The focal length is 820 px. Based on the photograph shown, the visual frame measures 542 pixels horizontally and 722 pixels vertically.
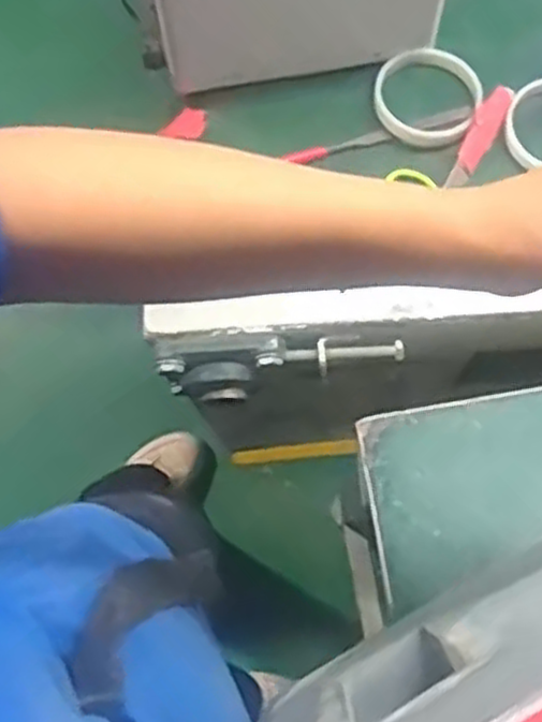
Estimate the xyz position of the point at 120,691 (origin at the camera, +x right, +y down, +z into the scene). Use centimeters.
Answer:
(-6.8, 15.1, 41.6)

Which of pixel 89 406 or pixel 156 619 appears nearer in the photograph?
pixel 156 619

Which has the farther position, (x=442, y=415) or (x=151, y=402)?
(x=151, y=402)

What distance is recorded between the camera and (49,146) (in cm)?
29.4

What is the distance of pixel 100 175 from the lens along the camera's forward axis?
28.9cm

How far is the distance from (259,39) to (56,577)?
1.266ft

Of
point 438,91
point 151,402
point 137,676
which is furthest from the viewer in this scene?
point 151,402

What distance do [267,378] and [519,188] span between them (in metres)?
0.36

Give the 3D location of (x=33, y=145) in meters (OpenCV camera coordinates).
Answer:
(-0.084, -0.077, 0.294)

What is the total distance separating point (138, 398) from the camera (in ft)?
4.37

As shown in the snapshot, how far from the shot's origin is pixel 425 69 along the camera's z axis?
62.4cm

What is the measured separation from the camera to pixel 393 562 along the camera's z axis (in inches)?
21.78

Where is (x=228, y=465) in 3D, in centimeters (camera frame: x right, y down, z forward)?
(-6.2, 15.3, 129.6)

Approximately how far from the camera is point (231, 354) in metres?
0.59

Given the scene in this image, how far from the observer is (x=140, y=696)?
0.42 m

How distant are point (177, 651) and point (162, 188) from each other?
28.0 cm

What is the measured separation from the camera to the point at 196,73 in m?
0.61

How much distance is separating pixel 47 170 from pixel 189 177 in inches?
1.91

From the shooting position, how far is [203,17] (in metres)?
0.56

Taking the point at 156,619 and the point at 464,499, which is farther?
the point at 464,499

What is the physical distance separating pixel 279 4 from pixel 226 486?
2.811 ft

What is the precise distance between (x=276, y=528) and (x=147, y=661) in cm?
83.8

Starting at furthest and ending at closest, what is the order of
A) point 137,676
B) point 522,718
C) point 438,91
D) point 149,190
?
point 438,91 > point 137,676 > point 149,190 > point 522,718
